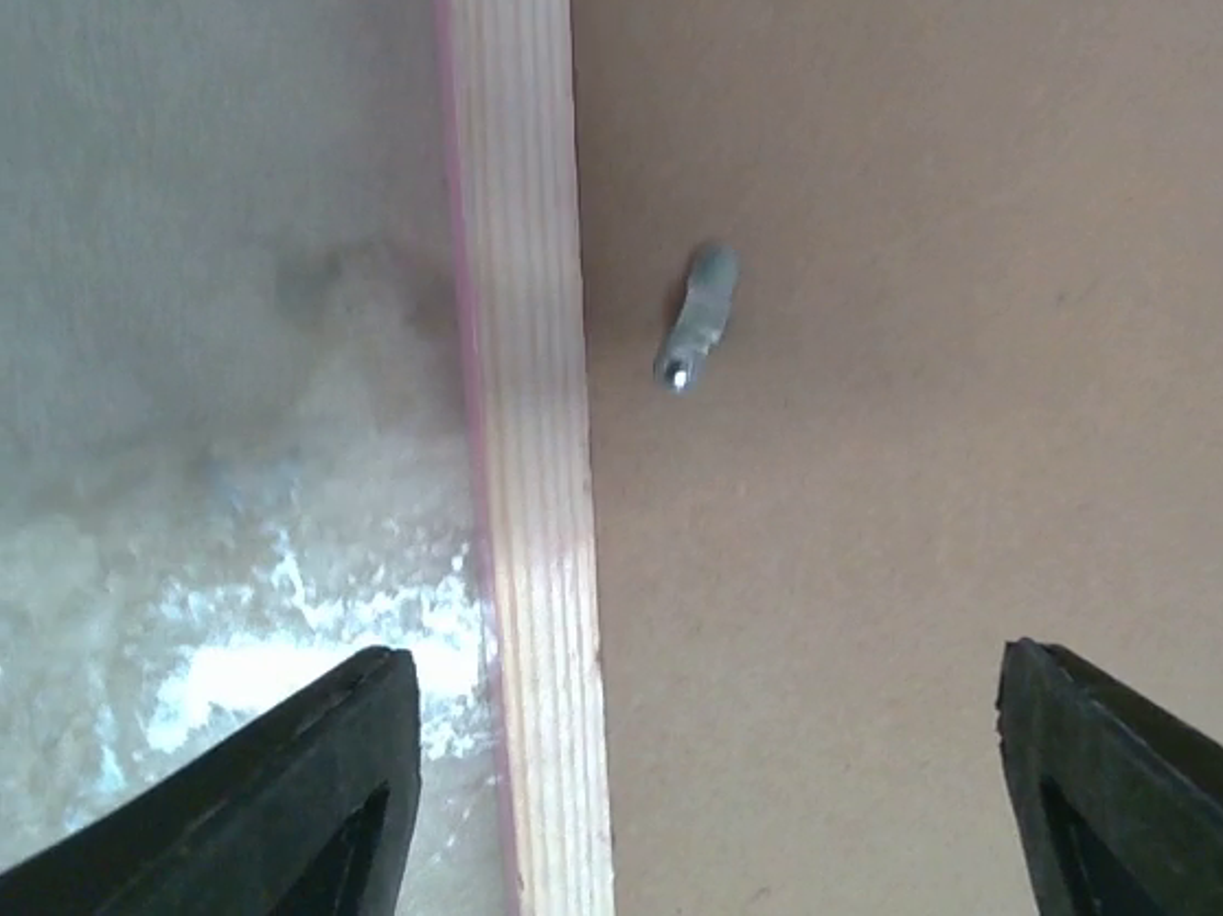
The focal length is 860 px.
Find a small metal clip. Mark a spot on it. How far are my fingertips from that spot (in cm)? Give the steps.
Where the fingertips would meet: pixel (711, 695), depth ~ 9.5 cm
Small metal clip: pixel (704, 314), depth ~ 13.8 cm
Ahead = object depth - fingertip depth = 13.8 - 9.5 = 4.3 cm
Right of the fingertips ~ -0.1 cm
Down from the fingertips ~ -4.6 cm
Total distance = sqrt(ahead**2 + right**2 + down**2) = sqrt(4.3**2 + (-0.1)**2 + (-4.6)**2) = 6.3 cm
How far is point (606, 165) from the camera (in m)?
0.13
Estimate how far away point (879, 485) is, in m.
0.16
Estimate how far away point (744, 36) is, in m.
0.13
